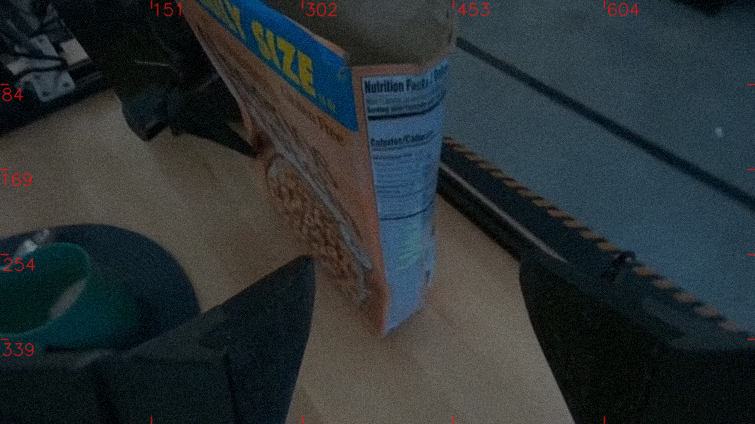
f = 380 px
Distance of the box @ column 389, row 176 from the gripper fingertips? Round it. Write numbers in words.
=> six centimetres
